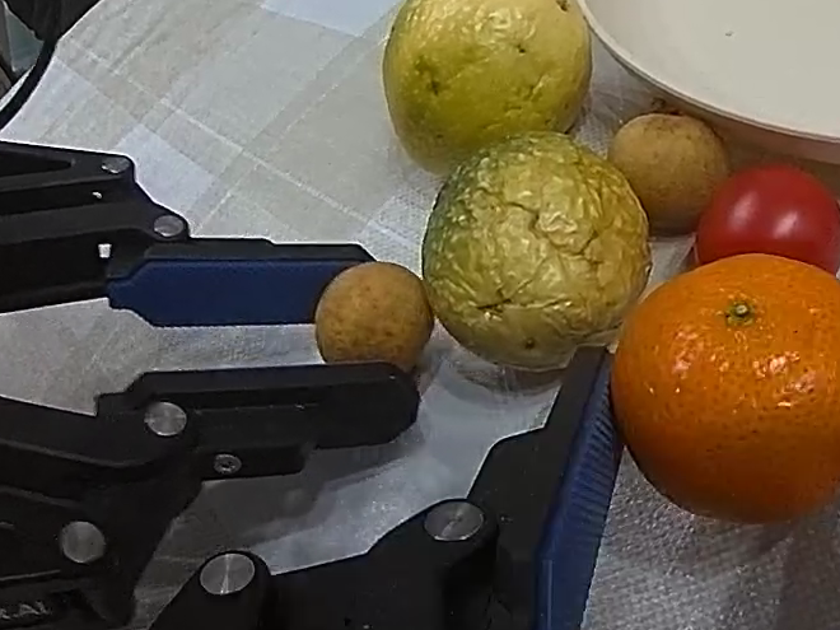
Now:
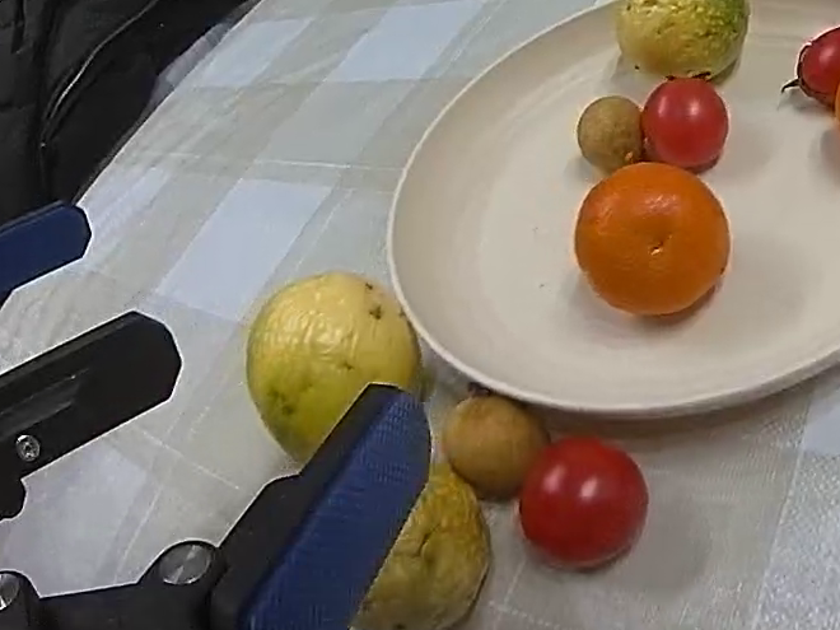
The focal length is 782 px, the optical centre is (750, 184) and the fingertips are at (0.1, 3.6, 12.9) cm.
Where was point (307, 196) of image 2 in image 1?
out of view
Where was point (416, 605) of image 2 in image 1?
[565, 316]
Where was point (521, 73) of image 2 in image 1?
out of view
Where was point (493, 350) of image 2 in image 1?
[683, 68]
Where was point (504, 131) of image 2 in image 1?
out of view
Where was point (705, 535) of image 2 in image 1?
out of view
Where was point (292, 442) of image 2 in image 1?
[424, 129]
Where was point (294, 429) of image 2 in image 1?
[434, 111]
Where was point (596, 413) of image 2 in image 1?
[799, 139]
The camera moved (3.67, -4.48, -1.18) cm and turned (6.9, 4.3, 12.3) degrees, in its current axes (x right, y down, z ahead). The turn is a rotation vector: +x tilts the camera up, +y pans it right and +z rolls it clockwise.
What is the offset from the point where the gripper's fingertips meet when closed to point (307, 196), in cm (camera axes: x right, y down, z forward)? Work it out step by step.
Same point in image 1: out of view, so can't triangulate
Depth ~ 30.8 cm
Right of the camera ~ -19.8 cm
Down from the camera ~ 0.5 cm
Offset = (right, down, depth) - fingertips = (-19.8, 0.5, 30.8) - (0.1, 3.6, 12.9) = (-19.9, -3.1, 17.9) cm
Between the fingers? no
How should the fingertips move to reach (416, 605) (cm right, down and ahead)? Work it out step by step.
Same point in image 1: (565, 316)
Lens distortion: too large to triangulate
Depth ~ 14.1 cm
Right of the camera ~ -7.3 cm
Down from the camera ~ 9.2 cm
Offset = (right, down, depth) - fingertips = (-7.3, 9.2, 14.1) - (0.1, 3.6, 12.9) = (-7.4, 5.6, 1.2) cm
Between the fingers? no
